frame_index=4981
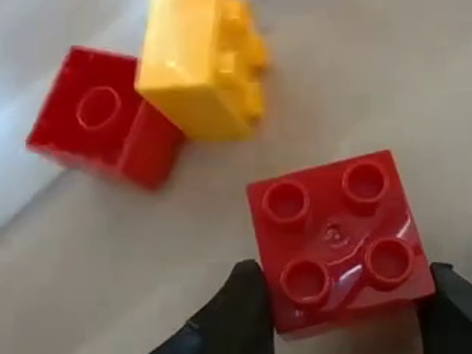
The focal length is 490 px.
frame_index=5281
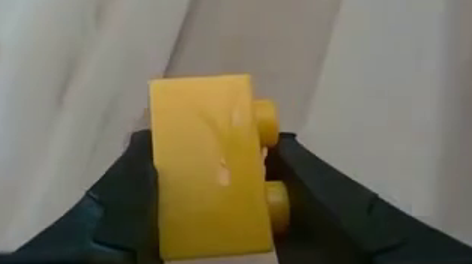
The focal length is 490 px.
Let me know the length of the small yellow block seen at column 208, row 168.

about 3.3 cm

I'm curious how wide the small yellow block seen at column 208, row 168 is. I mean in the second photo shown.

about 2.0 cm

